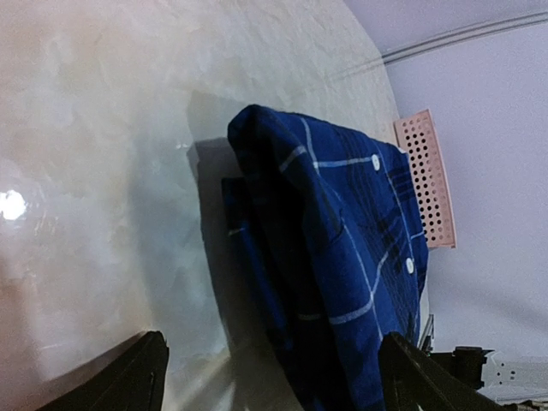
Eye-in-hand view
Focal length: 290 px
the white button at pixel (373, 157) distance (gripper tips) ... 163 mm
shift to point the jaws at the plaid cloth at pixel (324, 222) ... 18 mm to the right, 38 mm up
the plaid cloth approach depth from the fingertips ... 26 mm
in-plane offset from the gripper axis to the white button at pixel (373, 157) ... 76 mm to the right, 28 mm up
